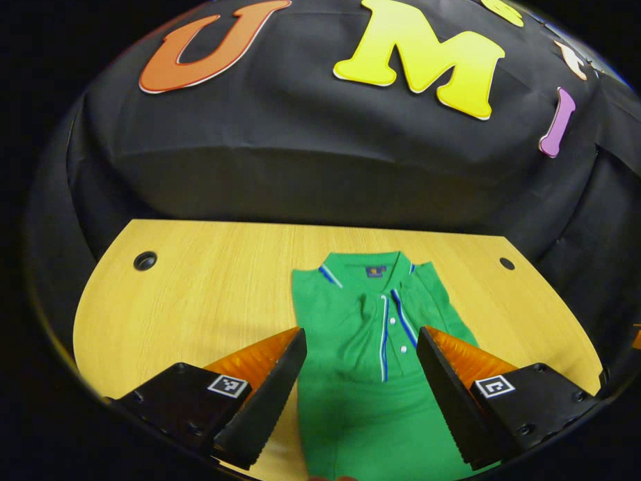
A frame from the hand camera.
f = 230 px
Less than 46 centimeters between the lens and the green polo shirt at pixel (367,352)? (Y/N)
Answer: Y
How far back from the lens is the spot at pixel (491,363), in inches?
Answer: 2.7 inches
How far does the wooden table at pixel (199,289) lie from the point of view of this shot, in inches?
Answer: 11.8 inches
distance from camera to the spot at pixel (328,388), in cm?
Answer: 19.1 centimeters
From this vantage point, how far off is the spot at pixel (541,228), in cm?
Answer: 49.5 centimeters
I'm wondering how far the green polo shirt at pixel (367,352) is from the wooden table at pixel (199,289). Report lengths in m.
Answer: 0.258 meters
